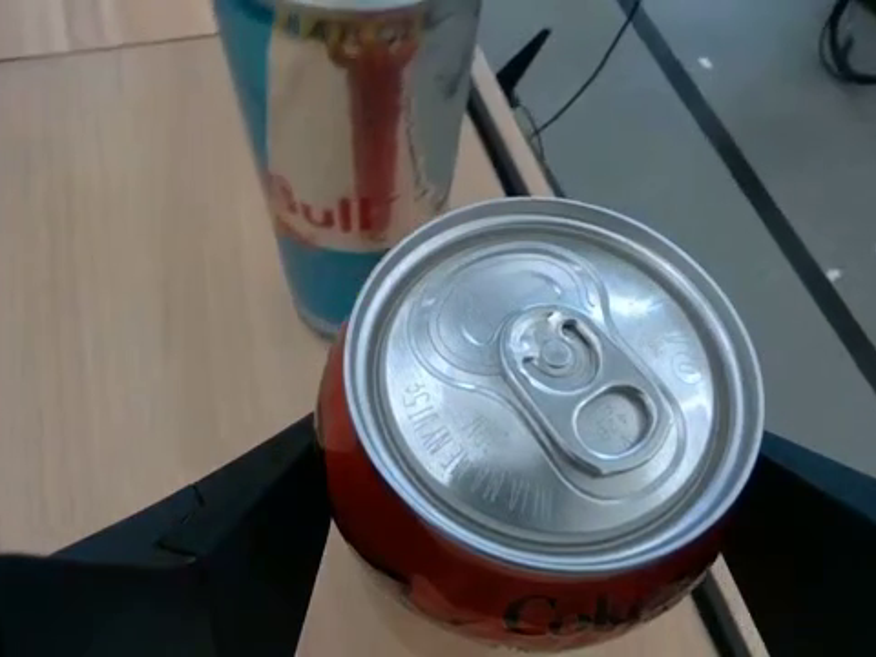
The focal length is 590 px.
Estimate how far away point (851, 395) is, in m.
1.261
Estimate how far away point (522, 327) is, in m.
0.077
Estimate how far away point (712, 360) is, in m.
0.078
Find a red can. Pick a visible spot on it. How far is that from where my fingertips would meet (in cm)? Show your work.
Where the fingertips would meet: at (525, 433), depth ~ 10.9 cm
Red can: at (548, 420), depth ~ 7.0 cm
Forward = object depth - fingertip depth = 7.0 - 10.9 = -3.9 cm
Right of the fingertips ~ -0.1 cm
Down from the fingertips ~ -0.8 cm
Distance = sqrt(forward**2 + right**2 + down**2) = sqrt((-3.9)**2 + (-0.1)**2 + (-0.8)**2) = 4.0 cm
